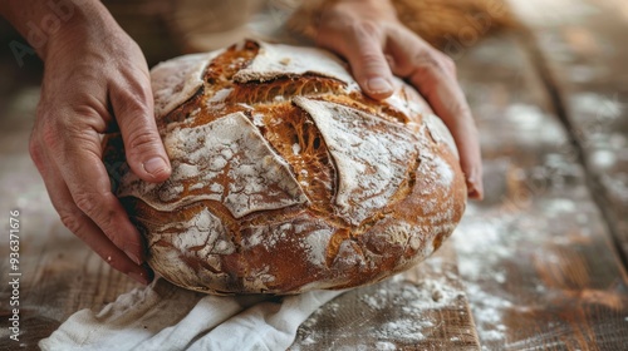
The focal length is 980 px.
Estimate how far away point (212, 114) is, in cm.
69.5
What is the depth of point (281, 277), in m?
0.67
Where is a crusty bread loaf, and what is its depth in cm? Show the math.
Position in the image: (288, 176)
Edge pixels: (104, 158), (464, 188)
Apparent span = √((464 − 104)² + (188 − 158)²) = 361 px
True span ≈ 25.0 cm
Depth = focal length × true span ÷ apparent span = 980 × 25.0 ÷ 361 = 67.9 cm
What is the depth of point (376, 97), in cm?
72.8
